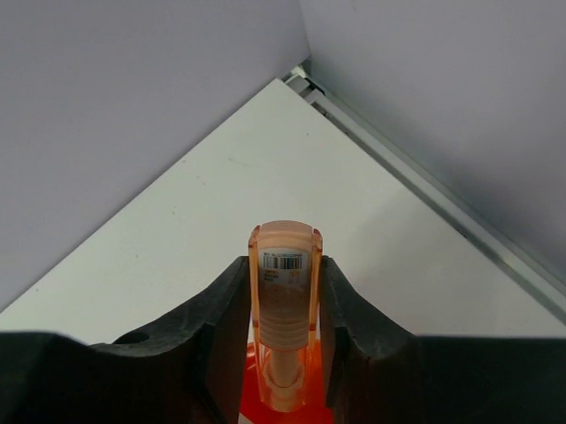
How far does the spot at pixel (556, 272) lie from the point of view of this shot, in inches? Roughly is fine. The camera is 11in from the spot at pixel (556, 272).
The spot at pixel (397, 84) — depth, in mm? Its depth is about 301mm.
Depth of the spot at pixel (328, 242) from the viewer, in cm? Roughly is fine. 32cm, roughly.
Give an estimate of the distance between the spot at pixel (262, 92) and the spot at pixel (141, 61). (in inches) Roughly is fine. My estimate is 5in.
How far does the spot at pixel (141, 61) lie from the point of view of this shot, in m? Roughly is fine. About 0.28m from the camera.
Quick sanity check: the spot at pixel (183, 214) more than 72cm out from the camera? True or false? False
